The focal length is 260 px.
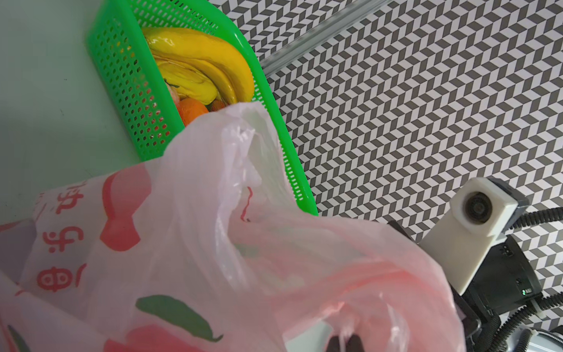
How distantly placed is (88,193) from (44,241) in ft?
0.124

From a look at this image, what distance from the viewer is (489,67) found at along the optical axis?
0.564m

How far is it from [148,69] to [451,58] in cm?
64.9

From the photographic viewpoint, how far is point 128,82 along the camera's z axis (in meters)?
0.338

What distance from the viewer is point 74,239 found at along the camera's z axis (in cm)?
18.1

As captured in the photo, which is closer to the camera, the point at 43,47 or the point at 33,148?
the point at 33,148

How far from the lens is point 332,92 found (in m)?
0.741

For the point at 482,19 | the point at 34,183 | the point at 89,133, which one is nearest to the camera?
the point at 34,183

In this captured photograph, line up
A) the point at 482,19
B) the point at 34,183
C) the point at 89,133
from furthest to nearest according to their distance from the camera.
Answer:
the point at 482,19
the point at 89,133
the point at 34,183

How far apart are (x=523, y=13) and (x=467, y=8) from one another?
121mm

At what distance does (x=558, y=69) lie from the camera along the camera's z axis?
500mm

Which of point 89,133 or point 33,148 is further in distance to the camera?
point 89,133

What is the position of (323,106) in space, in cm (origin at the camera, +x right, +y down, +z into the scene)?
(12.7, -18.1, 75.3)

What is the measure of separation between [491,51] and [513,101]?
12.3 cm

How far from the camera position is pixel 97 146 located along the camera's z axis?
32.8 centimetres

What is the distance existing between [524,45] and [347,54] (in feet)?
1.369

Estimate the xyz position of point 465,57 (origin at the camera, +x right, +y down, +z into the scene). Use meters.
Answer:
(0.449, -0.273, 0.587)

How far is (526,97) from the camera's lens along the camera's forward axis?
0.526m

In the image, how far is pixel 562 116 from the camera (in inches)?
19.43

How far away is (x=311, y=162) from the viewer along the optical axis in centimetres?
76.9

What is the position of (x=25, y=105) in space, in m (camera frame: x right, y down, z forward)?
(-0.222, -0.057, 0.294)

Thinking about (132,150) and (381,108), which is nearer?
(132,150)

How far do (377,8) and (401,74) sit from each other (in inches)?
6.79
